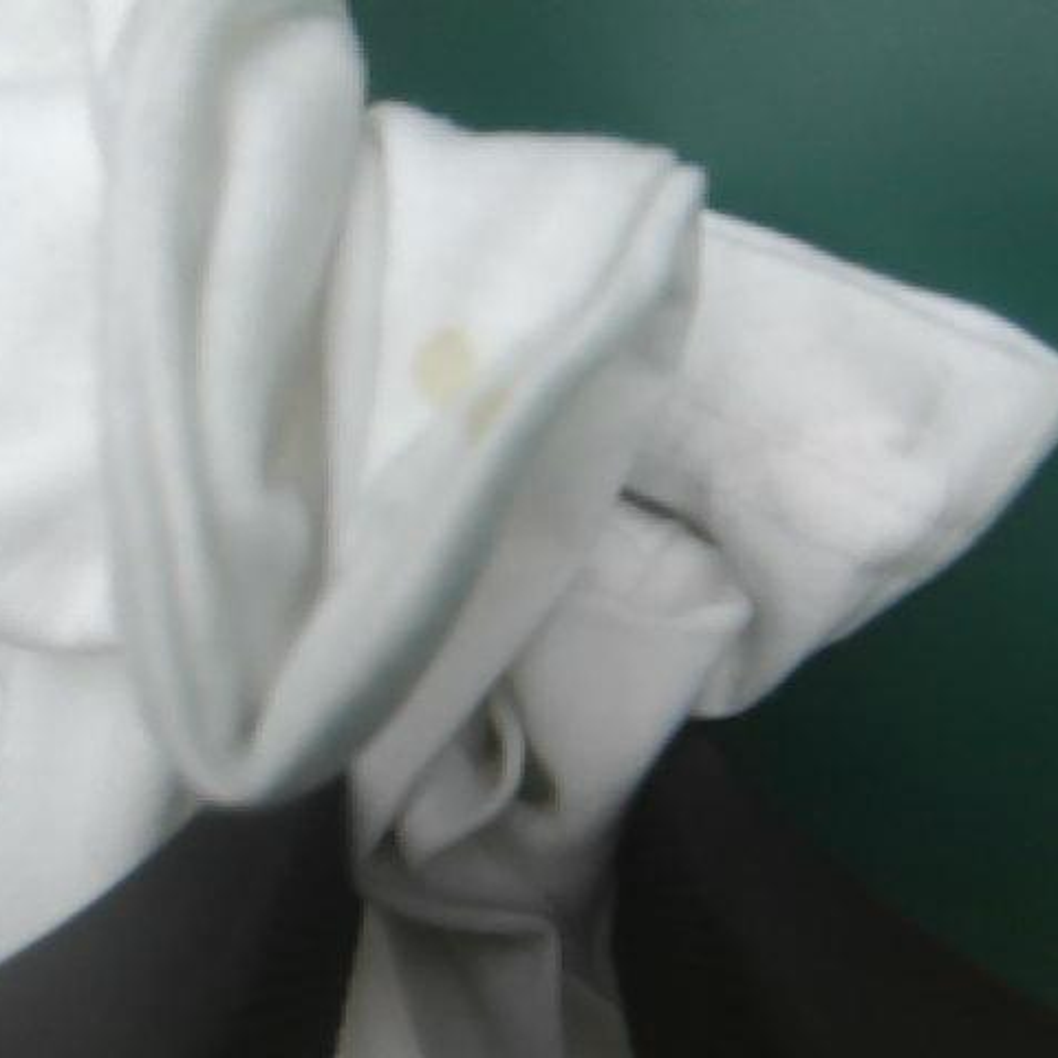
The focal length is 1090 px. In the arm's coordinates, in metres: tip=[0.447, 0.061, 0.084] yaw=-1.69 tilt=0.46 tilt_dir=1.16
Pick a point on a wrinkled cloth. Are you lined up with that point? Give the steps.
Wrinkled cloth: at (671, 439)
Where the gripper would land: (488, 764)
Error right in the picture ≈ 0.021 m
Error up in the picture ≈ 0.042 m
Picture right, in the arm's axes = (cos(yaw), sin(yaw)) = (cos(-1.69), sin(-1.69)) = (-0.119, -0.993)
Picture up, in the arm's axes = (-sin(yaw), cos(yaw)) = (0.993, -0.119)
Move = error right × picture right + error up × picture up = 0.021 × (-0.119, -0.993) + 0.042 × (0.993, -0.119) = (0.039, -0.026) m
New position = tip + move = (0.447, 0.061) + (0.039, -0.026) = (0.486, 0.035) m
Distance to move = √(0.039² + (-0.026)²) = 0.047 m
Lined up (within 0.02 m)? 0.047 ≥ 0.02, so no
